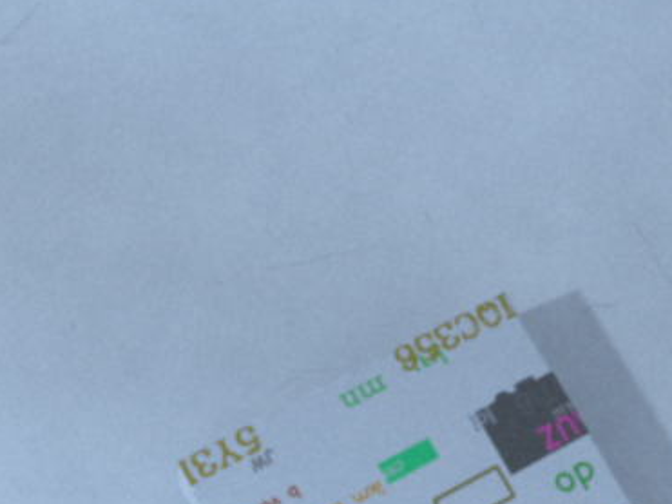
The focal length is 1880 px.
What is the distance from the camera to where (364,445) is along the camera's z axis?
437 millimetres

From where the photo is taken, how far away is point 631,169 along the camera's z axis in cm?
49.5

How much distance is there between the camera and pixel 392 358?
17.51 inches

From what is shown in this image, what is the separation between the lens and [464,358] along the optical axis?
446 millimetres

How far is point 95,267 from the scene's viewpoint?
0.48 metres

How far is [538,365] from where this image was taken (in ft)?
1.46

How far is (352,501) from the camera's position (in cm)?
43.3

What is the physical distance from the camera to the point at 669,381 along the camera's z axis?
0.48 meters
